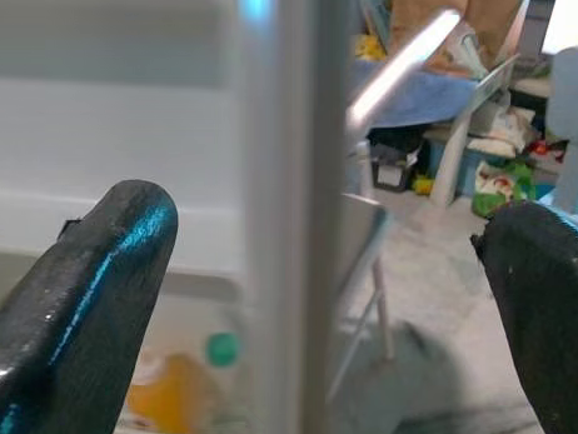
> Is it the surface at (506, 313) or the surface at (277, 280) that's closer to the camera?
The surface at (506, 313).
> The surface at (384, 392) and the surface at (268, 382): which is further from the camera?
The surface at (384, 392).
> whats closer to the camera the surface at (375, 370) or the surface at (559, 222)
The surface at (559, 222).
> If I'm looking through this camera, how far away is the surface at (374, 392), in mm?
1017mm.
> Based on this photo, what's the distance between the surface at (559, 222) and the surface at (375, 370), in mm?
1035mm.
